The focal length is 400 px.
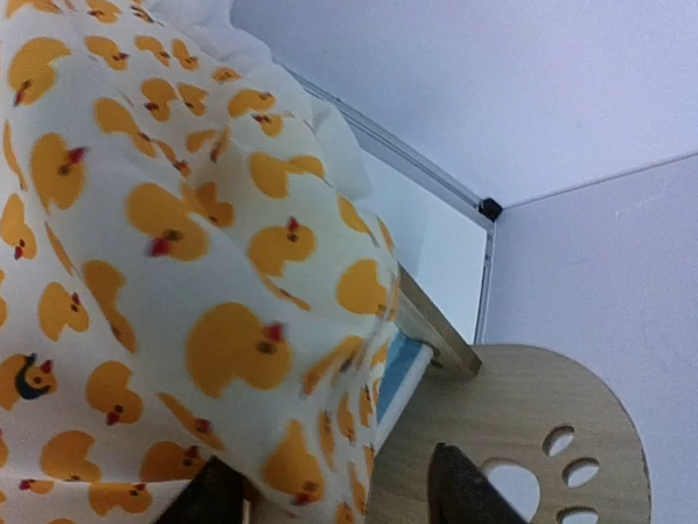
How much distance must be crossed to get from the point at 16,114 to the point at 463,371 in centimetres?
26.2

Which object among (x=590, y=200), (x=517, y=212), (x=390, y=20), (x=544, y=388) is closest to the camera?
(x=544, y=388)

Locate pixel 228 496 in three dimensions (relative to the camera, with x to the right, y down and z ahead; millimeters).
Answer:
(-23, 46, 67)

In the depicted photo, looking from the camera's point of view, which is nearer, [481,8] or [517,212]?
[481,8]

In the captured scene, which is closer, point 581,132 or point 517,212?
point 581,132

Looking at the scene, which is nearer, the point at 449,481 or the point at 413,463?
the point at 449,481

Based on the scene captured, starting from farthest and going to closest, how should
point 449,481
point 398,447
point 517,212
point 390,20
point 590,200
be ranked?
point 517,212 → point 590,200 → point 390,20 → point 398,447 → point 449,481

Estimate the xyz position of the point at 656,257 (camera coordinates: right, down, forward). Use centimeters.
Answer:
(32.0, -0.6, 33.4)

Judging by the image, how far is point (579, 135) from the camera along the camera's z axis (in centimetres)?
36.9

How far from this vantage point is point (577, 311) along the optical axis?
0.392m

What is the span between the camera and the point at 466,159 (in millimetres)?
454

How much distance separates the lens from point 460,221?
461mm

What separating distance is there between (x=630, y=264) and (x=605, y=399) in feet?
0.864

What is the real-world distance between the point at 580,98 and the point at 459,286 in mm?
242

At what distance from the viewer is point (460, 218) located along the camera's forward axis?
18.20 inches

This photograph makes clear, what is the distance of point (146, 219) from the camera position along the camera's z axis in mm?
64

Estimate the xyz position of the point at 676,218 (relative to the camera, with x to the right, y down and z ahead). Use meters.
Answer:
(0.346, -0.046, 0.326)

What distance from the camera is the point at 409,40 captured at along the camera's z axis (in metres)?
0.316

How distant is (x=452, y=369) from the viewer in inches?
10.17

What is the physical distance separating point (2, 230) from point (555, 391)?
0.247m

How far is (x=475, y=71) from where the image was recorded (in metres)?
0.331

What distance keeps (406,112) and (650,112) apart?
259 mm

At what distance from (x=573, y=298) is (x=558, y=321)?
31mm
